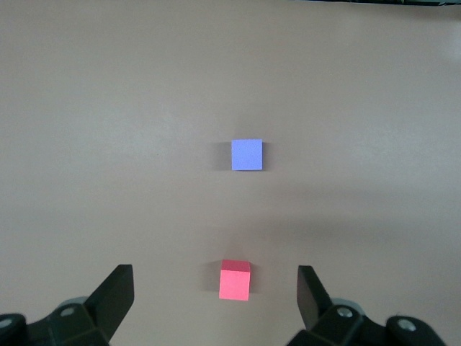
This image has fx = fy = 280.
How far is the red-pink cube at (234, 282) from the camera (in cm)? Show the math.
Real size ≈ 8.3 cm
Edges: (233, 299), (236, 260)
Size in pixels = sqrt((236 - 233)^2 + (299 - 260)^2) = 39 px
Distance = focal length * real size / size in pixels = 280 * 8.3 / 39 = 59.6 cm
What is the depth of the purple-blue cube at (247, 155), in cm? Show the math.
Real size ≈ 6.1 cm
Edges: (247, 139), (247, 170)
Size in pixels = 170 - 139 = 31 px
Distance = focal length * real size / size in pixels = 280 * 6.1 / 31 = 55.1 cm
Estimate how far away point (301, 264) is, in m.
0.63
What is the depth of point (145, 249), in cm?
62.8
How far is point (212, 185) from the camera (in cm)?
61.9
